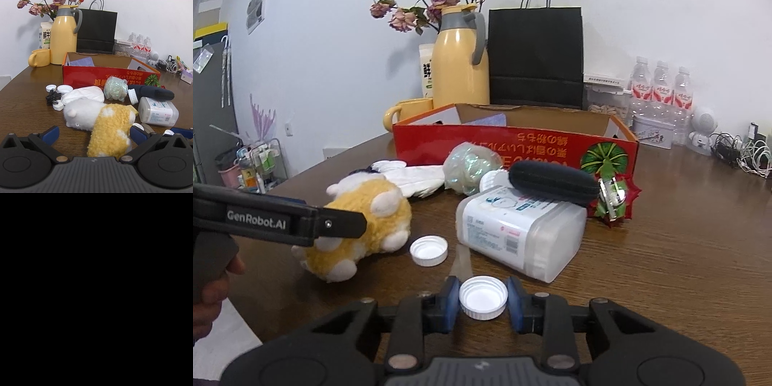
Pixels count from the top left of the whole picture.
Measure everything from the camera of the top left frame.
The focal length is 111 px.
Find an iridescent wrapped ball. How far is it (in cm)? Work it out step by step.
Location: (115, 89)
Endpoints: (104, 86), (127, 92)
Size in pixels = √((127 − 104)² + (92 − 86)²) = 24 px
Actual size ≈ 5.7 cm
Depth = focal length × actual size ÷ size in pixels = 111 × 5.7 ÷ 24 = 26.4 cm
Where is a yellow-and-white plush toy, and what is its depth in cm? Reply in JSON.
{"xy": [103, 123], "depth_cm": 14.4}
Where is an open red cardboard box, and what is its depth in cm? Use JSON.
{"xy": [85, 75], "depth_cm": 29.0}
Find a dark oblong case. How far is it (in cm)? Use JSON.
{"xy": [154, 92], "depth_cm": 22.4}
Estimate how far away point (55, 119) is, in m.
0.209
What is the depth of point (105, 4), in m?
0.545
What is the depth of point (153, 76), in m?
0.331
